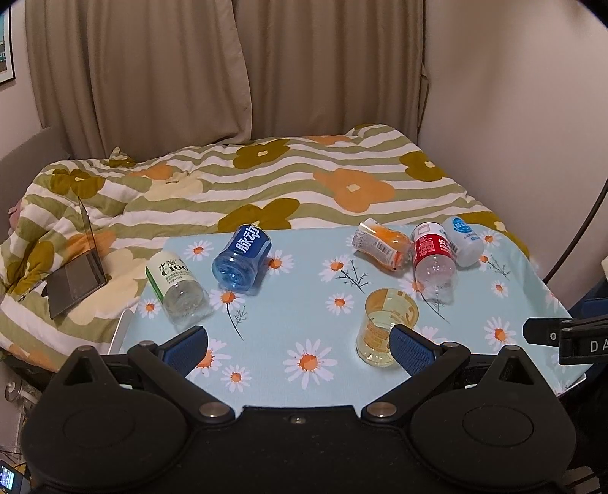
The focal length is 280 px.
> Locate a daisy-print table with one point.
(289,311)
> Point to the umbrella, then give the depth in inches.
Not in frame.
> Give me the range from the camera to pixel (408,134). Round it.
55 inches.
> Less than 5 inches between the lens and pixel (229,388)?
No.
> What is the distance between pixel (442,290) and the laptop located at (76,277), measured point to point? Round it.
37 inches.
